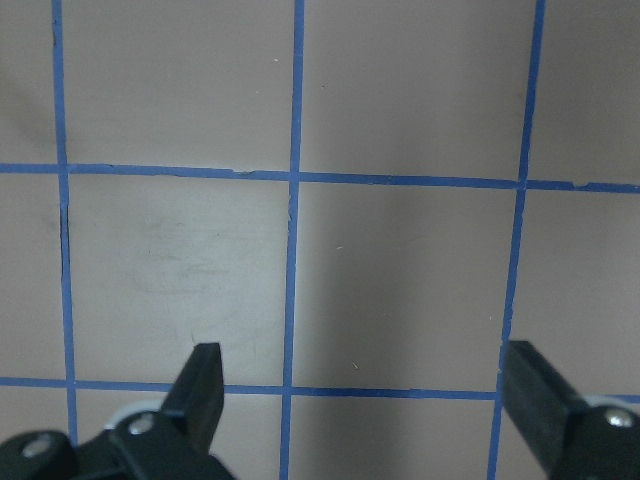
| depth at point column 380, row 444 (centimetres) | 52.6 |
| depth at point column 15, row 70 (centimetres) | 46.3 |
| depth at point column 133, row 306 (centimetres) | 50.0 |
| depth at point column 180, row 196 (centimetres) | 48.4 |
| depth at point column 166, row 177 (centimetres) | 48.1 |
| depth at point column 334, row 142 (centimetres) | 47.8 |
